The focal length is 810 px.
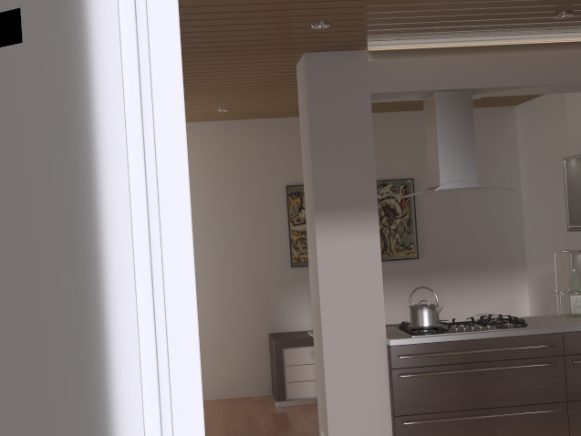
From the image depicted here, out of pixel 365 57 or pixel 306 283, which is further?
pixel 306 283

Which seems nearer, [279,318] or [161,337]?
[161,337]

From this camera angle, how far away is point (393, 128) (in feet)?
26.5

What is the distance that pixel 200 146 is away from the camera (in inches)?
309

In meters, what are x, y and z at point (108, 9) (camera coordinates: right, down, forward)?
(-0.33, -0.38, 1.47)

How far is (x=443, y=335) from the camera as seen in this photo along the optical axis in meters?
5.02

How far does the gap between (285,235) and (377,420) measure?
3159mm

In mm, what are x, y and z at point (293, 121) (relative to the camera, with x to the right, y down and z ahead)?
(26, -945, 7952)

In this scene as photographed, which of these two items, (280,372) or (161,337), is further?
(280,372)

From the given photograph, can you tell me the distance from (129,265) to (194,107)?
5.55 m

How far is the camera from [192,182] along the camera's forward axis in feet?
25.7

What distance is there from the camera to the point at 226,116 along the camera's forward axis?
298 inches

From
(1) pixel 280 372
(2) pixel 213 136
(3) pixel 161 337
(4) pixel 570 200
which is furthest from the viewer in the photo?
(2) pixel 213 136

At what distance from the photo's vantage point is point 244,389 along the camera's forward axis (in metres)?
7.85

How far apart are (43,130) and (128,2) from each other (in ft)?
0.93

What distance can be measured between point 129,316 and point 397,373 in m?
3.70

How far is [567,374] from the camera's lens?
5.08 metres

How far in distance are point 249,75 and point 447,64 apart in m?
1.37

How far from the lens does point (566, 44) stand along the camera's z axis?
206 inches

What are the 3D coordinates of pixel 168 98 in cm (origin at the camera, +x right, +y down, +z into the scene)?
(-23, -22, 151)

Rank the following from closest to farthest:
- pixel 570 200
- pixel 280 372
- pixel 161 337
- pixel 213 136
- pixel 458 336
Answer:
pixel 161 337 < pixel 458 336 < pixel 570 200 < pixel 280 372 < pixel 213 136

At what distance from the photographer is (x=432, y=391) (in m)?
4.98

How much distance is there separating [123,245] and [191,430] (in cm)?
37
